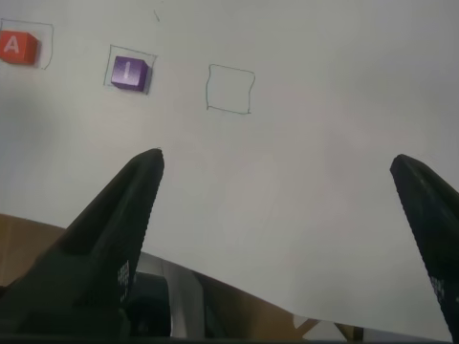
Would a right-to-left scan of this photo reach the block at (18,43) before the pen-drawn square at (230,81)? no
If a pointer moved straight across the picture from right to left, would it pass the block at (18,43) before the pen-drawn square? no
